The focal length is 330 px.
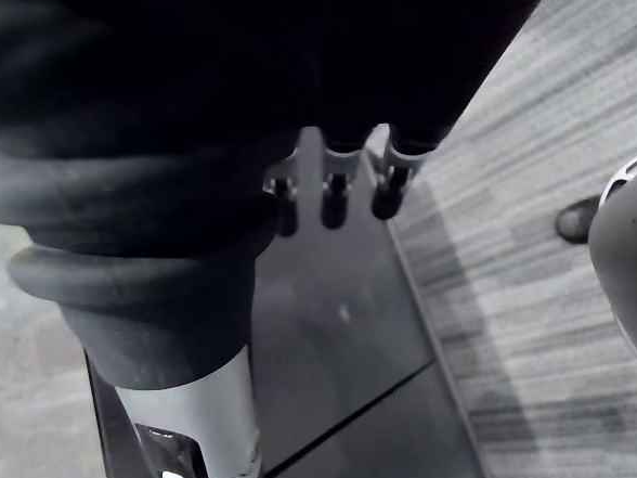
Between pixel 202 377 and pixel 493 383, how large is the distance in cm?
63.6

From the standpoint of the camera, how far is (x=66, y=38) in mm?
39

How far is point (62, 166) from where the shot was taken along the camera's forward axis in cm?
4.7

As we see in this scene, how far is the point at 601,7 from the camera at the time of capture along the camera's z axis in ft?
1.554

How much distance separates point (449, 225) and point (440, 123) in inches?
22.14

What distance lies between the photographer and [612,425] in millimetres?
463

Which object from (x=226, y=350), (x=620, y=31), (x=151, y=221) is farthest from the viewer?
(x=620, y=31)

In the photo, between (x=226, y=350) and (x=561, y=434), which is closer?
(x=226, y=350)

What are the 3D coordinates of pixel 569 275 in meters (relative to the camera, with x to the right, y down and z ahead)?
(0.379, 0.056, 0.499)

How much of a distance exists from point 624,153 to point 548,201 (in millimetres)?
105

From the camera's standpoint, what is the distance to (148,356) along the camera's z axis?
0.209 feet

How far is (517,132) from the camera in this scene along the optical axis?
544mm

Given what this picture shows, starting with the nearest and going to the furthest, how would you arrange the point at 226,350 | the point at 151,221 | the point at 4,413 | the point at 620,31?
1. the point at 151,221
2. the point at 226,350
3. the point at 4,413
4. the point at 620,31

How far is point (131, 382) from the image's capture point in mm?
67

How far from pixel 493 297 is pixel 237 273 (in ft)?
1.974

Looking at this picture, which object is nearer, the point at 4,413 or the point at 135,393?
the point at 135,393

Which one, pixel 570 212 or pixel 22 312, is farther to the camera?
pixel 570 212

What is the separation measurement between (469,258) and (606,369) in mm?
245

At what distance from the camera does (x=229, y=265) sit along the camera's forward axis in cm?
6.3

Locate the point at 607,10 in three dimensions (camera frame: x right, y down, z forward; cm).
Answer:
(40.6, -32.1, 46.9)

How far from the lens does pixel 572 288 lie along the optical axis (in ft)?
1.628

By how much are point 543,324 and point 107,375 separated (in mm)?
615

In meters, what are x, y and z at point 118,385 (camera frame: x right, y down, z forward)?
(-0.043, 0.032, 0.069)
